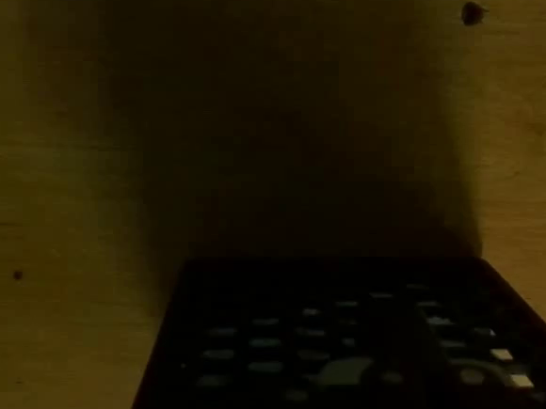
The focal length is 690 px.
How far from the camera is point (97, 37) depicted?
0.286 metres

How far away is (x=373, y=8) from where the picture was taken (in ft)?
0.933

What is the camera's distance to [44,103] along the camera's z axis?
29.2 cm

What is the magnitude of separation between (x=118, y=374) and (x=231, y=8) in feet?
0.572

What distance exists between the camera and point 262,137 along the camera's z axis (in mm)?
297

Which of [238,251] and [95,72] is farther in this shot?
[238,251]

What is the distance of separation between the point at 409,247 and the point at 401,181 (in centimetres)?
3.1

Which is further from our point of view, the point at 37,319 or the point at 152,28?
the point at 37,319

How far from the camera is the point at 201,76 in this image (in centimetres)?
29.0

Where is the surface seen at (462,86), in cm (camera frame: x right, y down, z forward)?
(7.9, -4.9, 29.2)

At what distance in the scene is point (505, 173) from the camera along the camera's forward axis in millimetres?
302

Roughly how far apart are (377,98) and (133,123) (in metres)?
0.103

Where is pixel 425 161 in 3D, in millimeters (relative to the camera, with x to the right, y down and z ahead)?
(65, -18, 300)

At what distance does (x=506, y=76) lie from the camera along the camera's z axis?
0.292 metres

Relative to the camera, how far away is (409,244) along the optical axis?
0.310 m

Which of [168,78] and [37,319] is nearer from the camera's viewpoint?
[168,78]

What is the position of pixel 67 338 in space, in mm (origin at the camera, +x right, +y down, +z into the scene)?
(-96, 63, 319)

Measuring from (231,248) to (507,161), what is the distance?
12.6 cm

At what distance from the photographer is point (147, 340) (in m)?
0.320

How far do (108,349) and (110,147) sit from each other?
0.315ft

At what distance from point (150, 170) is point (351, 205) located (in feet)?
0.292
